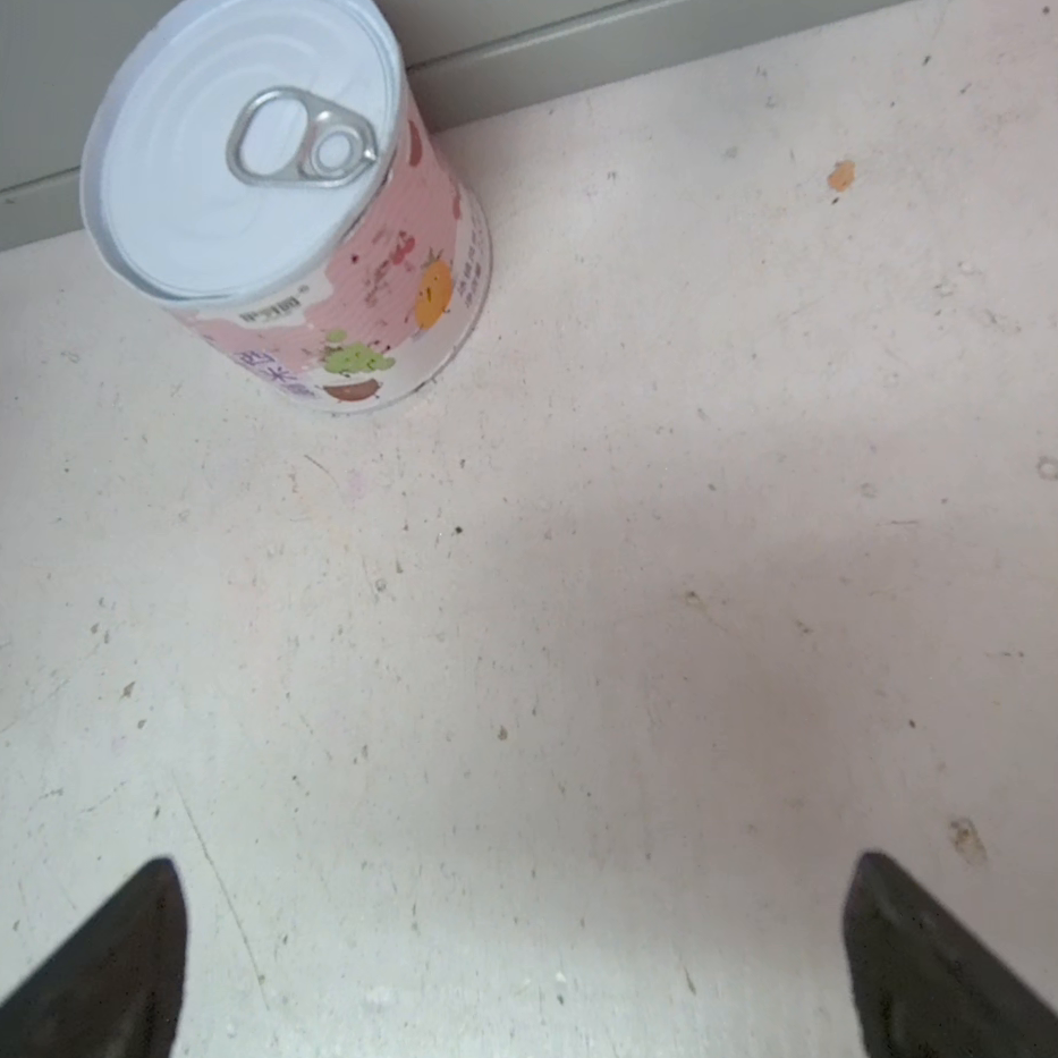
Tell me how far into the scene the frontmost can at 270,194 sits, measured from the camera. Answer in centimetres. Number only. 15.3
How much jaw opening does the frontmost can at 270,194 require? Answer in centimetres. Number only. 6.8
